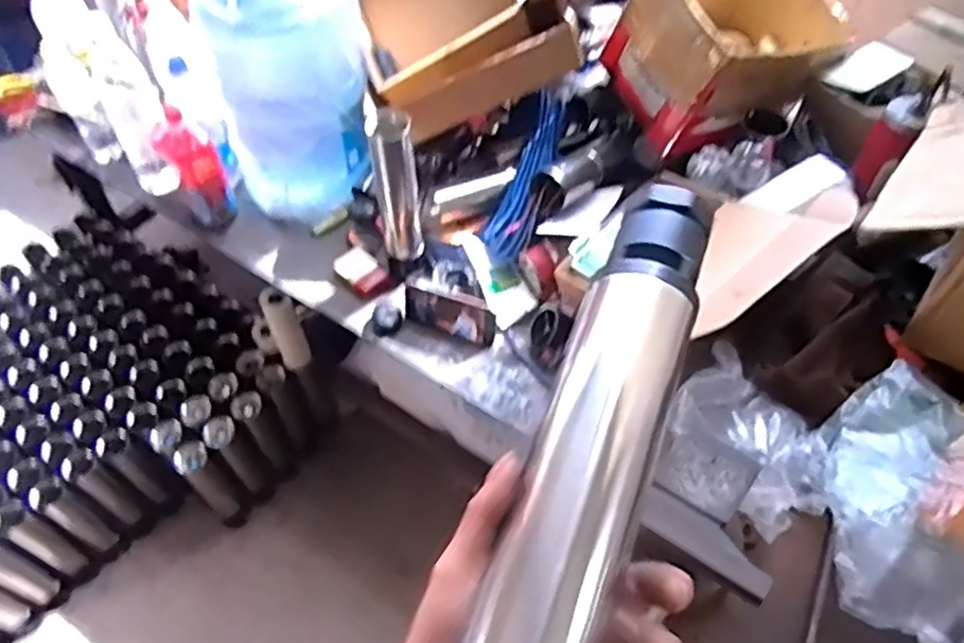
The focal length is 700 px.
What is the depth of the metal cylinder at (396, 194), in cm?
110.9
